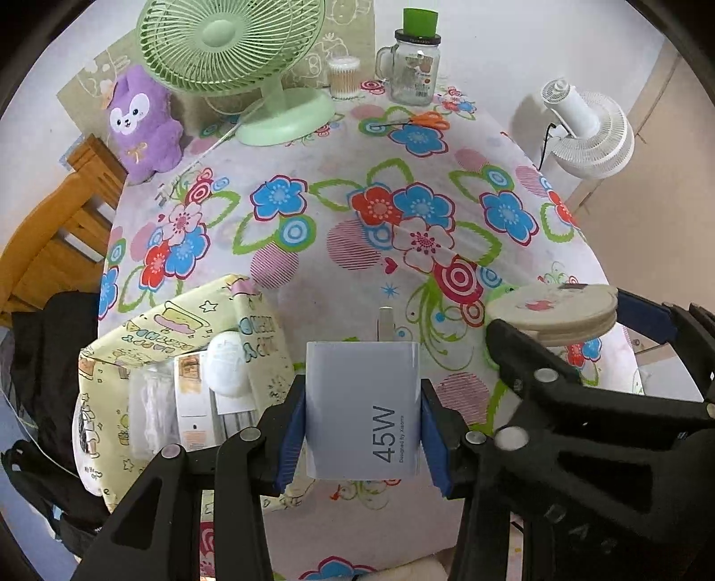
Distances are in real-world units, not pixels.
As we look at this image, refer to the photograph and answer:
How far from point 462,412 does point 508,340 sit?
15.8 cm

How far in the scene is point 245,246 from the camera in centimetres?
28.7

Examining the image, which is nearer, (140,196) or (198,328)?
(198,328)

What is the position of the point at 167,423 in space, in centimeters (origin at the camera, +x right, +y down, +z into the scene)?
(-18.1, 10.5, 19.6)

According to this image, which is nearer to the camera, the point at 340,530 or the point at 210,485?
the point at 210,485

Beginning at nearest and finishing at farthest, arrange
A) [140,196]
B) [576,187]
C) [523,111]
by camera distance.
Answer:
[140,196]
[523,111]
[576,187]

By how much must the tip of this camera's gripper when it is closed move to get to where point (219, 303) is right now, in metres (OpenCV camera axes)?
(-0.103, -0.041, 0.052)

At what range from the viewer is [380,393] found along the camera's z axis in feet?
0.33

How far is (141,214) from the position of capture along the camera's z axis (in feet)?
1.05

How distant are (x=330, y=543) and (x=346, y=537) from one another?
1.7 centimetres

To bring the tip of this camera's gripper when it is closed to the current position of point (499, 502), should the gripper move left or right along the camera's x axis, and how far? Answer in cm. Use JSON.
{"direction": "right", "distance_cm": 3.3}

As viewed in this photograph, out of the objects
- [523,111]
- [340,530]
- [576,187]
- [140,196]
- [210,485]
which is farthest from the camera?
[576,187]

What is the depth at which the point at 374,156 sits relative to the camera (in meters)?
0.33

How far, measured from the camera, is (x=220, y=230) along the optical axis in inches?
11.67

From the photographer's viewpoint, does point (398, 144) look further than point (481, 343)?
Yes

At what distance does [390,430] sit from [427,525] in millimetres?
190

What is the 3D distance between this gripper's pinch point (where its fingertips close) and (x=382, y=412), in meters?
0.03

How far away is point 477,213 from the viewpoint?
293mm

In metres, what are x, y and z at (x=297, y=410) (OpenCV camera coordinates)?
(-0.022, 0.035, 0.091)

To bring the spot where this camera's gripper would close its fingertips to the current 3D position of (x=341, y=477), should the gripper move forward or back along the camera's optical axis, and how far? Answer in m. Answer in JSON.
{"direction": "back", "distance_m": 0.037}

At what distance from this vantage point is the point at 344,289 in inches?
10.48

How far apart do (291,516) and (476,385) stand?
0.22 m

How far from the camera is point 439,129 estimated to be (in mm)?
347

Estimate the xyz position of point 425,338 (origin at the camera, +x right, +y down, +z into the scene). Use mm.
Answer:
(60, 25, 249)

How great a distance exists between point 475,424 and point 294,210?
0.30 meters

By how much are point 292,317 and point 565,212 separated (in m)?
0.40

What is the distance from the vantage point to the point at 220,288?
0.556ft
